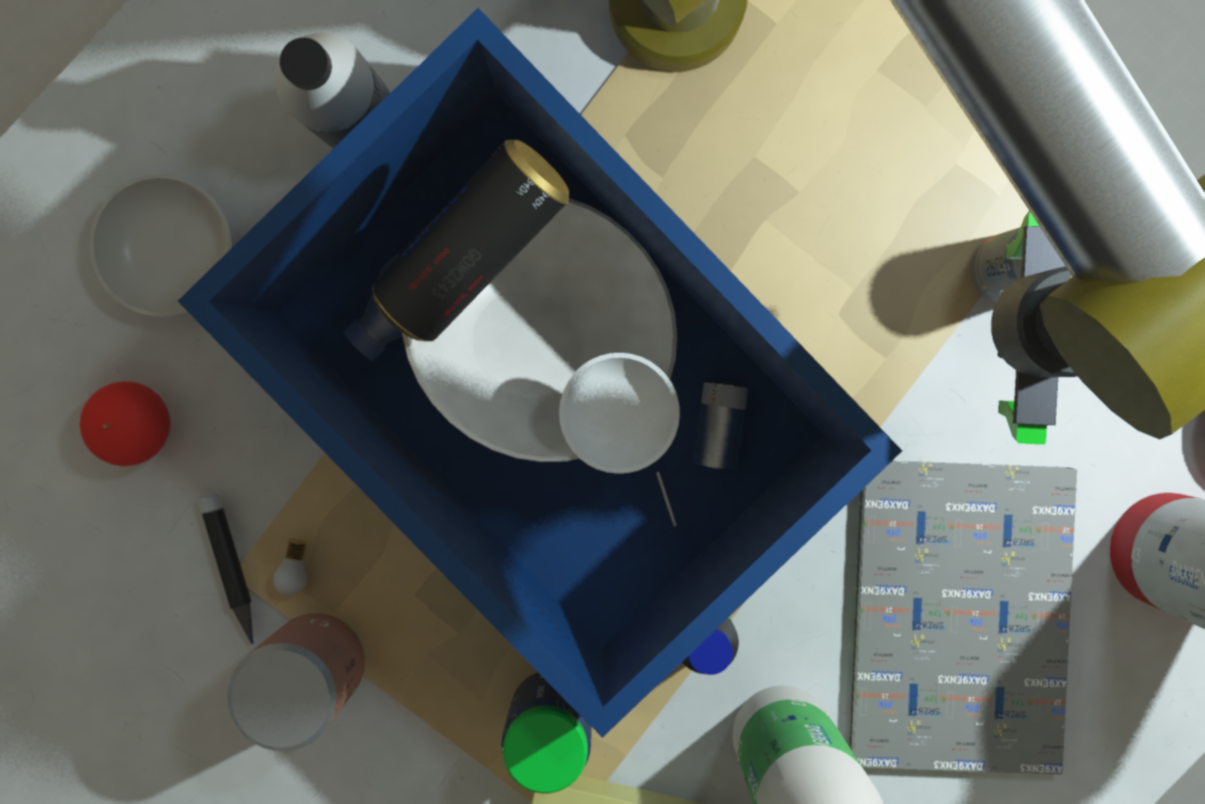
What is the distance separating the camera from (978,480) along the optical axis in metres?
0.936

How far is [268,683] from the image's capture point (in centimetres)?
84.5

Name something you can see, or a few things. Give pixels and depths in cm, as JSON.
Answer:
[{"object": "marker", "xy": [227, 560], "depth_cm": 93.9}, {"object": "bottle", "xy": [327, 85], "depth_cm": 79.8}]

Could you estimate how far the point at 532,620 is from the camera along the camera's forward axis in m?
0.816

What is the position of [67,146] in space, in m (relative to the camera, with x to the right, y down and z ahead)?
(-0.404, -0.193, 0.946)

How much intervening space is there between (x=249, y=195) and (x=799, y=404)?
1.448 ft

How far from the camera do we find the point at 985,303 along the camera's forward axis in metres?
0.949

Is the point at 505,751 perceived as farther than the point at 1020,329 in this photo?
Yes

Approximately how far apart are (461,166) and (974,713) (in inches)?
22.19

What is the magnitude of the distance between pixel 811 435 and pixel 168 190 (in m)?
0.515

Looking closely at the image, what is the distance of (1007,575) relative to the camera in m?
0.939

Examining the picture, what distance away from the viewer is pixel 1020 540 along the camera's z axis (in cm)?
93.8

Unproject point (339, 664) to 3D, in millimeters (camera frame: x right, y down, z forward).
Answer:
(-184, 183, 876)

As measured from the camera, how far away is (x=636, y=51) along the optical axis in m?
0.915

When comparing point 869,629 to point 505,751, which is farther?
point 869,629

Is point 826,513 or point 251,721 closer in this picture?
point 826,513

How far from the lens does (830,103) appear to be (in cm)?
94.2

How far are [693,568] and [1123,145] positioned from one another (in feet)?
1.678
